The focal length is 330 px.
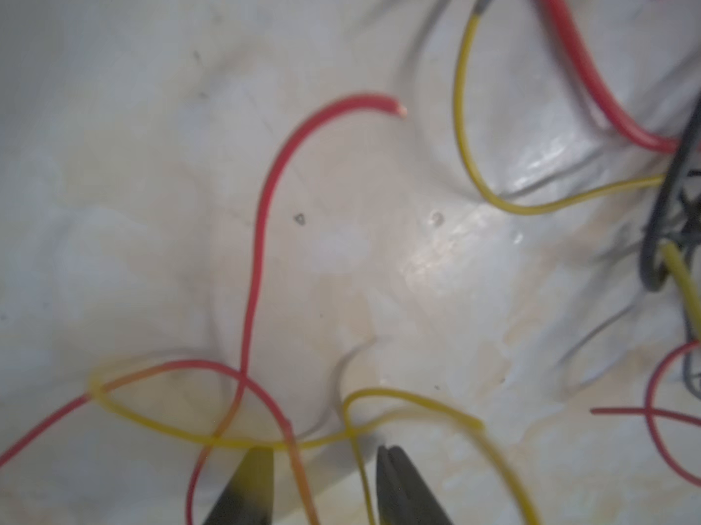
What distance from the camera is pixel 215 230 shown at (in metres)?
0.070

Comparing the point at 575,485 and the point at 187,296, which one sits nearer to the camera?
the point at 187,296

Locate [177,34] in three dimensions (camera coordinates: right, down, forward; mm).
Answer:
(-32, -39, 59)

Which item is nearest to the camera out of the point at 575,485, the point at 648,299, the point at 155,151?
the point at 155,151

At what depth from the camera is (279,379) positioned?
83 mm

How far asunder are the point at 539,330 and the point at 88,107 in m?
0.120

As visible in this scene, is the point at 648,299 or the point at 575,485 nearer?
the point at 648,299

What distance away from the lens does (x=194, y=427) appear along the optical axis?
0.269 feet

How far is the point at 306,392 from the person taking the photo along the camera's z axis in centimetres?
8.6

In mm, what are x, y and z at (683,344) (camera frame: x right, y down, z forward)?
(103, 24, 114)

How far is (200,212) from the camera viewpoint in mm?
69

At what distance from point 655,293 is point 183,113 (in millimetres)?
128

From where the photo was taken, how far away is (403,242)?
3.22 inches

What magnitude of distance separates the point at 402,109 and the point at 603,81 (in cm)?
4.7

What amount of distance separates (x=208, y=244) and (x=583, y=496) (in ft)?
0.514

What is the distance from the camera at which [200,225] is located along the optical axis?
6.9 cm

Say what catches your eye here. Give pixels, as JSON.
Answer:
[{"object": "red strand", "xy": [261, 242]}, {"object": "yellow strand", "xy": [159, 424]}]

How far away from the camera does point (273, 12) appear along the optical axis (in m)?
0.062
